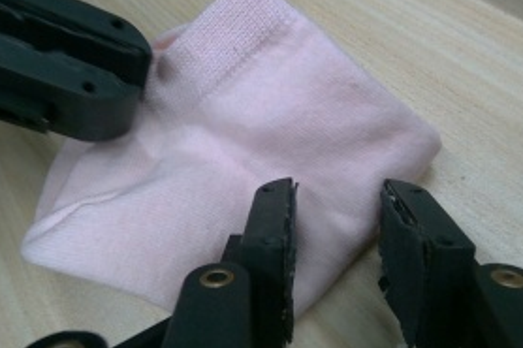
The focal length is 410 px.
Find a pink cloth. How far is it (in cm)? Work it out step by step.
Location: (266, 110)
Edges: (128, 291), (342, 53)
Size in the image = sqrt((342 - 128)**2 + (291 - 53)**2) = 320 px
Actual size ~ 7.1 cm
Depth = focal length * actual size / size in the image = 410 * 7.1 / 320 = 9.1 cm
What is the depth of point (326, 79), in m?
0.093
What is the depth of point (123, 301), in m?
0.118
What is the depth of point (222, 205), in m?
0.097
